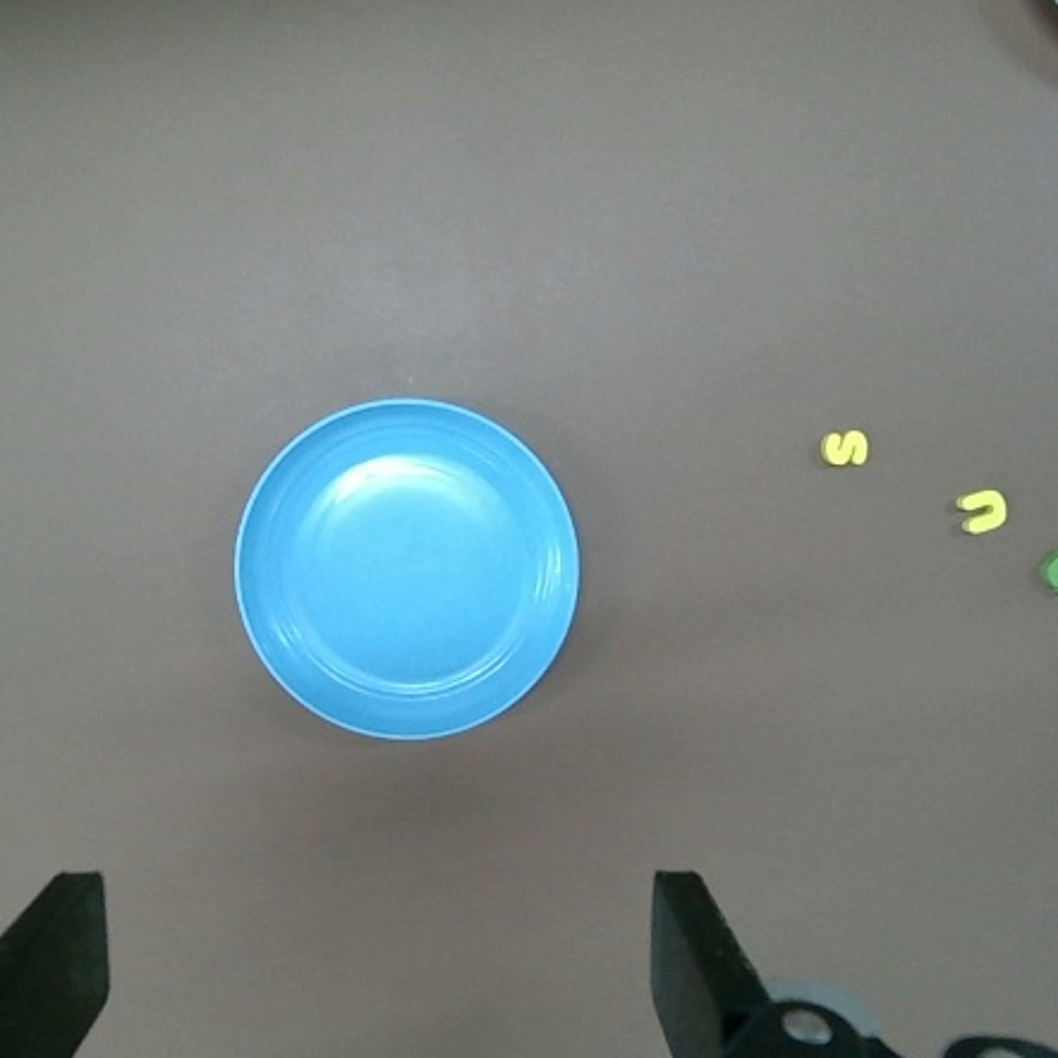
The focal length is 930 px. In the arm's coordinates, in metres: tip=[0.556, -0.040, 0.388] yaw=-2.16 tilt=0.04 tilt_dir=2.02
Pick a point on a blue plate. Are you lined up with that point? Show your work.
Blue plate: pixel (410, 568)
Spot straight below the gripper: (436, 568)
Error right in the picture ≈ -0.016 m
Error up in the picture ≈ 0.000 m
Picture right, in the arm's axes = (cos(yaw), sin(yaw)) = (cos(-2.16), sin(-2.16)) = (-0.556, -0.831)
Picture up, in the arm's axes = (-sin(yaw), cos(yaw)) = (0.831, -0.556)
Move = error right * picture right + error up * picture up = -0.016 * (-0.556, -0.831) + 0.000 * (0.831, -0.556) = (0.009, 0.013) m
New position = tip + move = (0.556, -0.040) + (0.009, 0.013) = (0.565, -0.027) m
Distance to move = sqrt(0.009^2 + 0.013^2) = 0.016 m
Lined up (within 0.02 m)? 0.016 < 0.02, so yes
